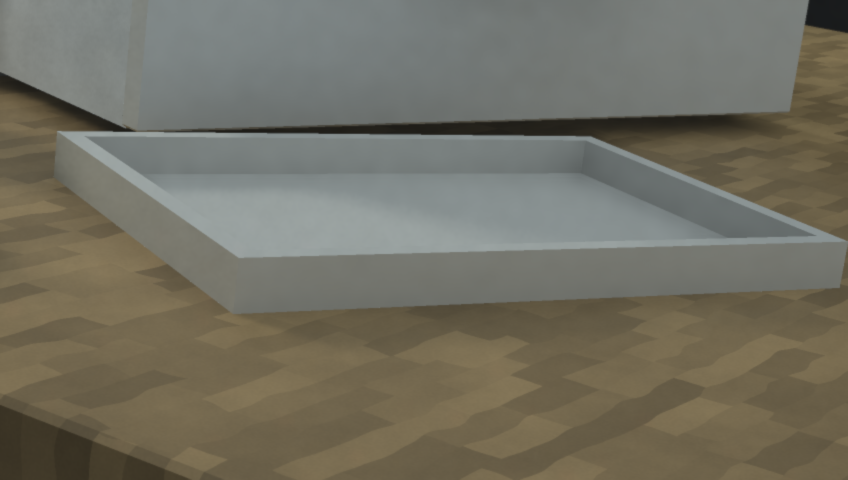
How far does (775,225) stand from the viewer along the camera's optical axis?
2.261 ft

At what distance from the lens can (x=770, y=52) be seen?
0.96m

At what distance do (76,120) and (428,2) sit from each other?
15.8cm

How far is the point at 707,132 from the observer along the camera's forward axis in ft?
3.11

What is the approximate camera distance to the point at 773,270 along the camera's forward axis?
65.3 centimetres

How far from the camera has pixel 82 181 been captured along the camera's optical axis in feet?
2.17

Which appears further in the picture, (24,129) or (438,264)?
(24,129)

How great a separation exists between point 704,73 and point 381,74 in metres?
0.20

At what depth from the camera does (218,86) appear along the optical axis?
29.66 inches

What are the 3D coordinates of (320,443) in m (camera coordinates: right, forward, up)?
(-0.025, 0.459, -0.050)

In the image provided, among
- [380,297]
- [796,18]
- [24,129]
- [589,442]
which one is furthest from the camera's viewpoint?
[796,18]

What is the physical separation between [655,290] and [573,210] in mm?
102

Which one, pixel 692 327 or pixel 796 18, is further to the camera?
pixel 796 18

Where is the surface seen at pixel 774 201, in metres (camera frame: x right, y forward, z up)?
(0.150, 0.803, 0.017)

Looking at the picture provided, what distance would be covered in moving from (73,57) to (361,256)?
10.06 inches

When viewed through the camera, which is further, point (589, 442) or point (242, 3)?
point (242, 3)

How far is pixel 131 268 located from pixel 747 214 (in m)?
0.24

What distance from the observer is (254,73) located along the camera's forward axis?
0.76 meters

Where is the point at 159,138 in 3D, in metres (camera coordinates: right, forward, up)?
(-0.098, 0.696, 0.038)

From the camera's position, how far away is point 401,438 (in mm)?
469

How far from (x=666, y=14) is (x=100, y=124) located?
0.931 ft

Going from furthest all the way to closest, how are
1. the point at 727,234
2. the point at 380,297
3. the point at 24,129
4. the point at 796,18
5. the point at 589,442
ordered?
the point at 796,18
the point at 24,129
the point at 727,234
the point at 380,297
the point at 589,442

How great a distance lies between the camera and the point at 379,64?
2.629ft
